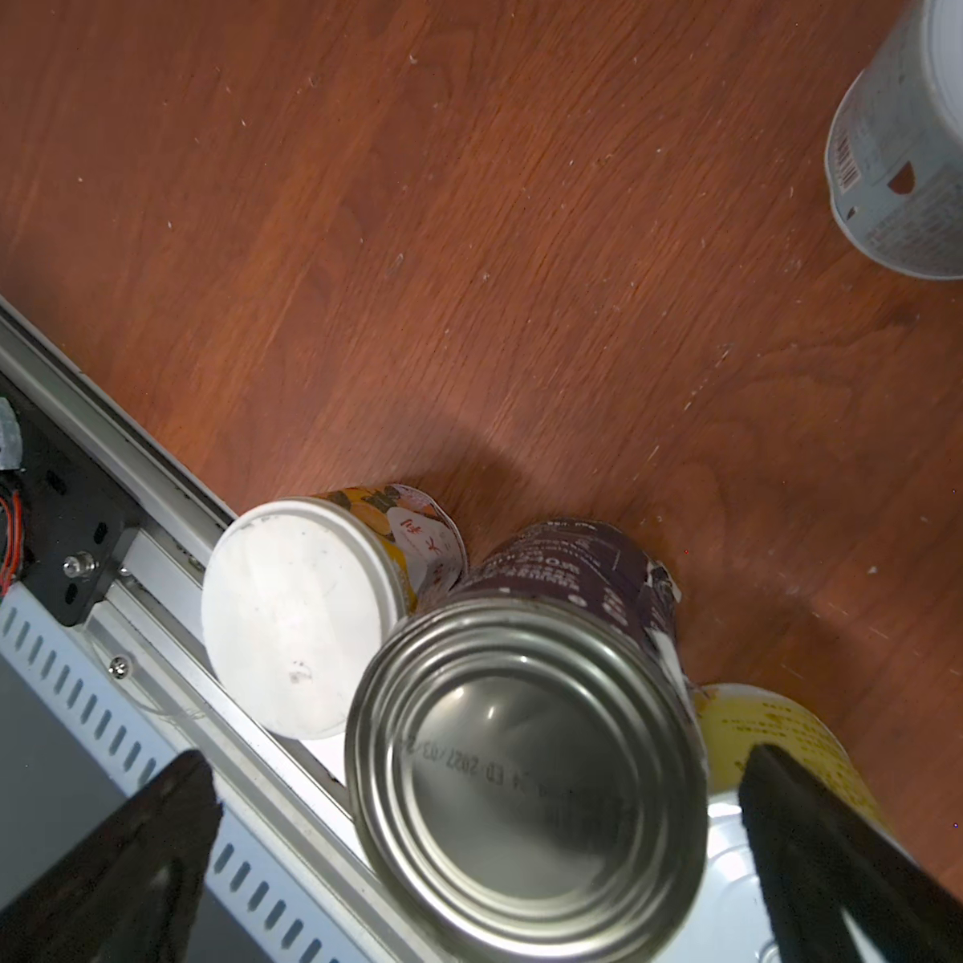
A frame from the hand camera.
> Work out how far left or right the white lid seen at (x=297, y=616) is from the claw.
Left 50 mm
> What's the distance from my viewpoint to the white lid seen at (x=297, y=616)?
Approx. 155 mm
